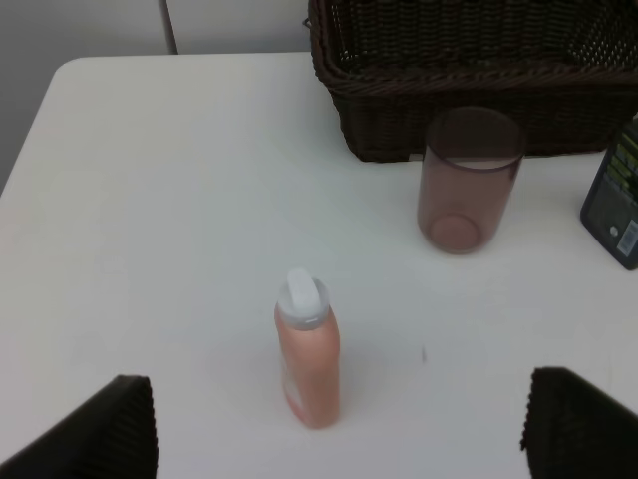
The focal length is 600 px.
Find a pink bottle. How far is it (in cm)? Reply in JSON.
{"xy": [304, 318], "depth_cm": 31.1}
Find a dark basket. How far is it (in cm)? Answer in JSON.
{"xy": [574, 57], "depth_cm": 60.9}
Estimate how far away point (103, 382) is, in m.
0.41
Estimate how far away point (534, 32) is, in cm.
60.9
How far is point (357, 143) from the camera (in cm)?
52.1
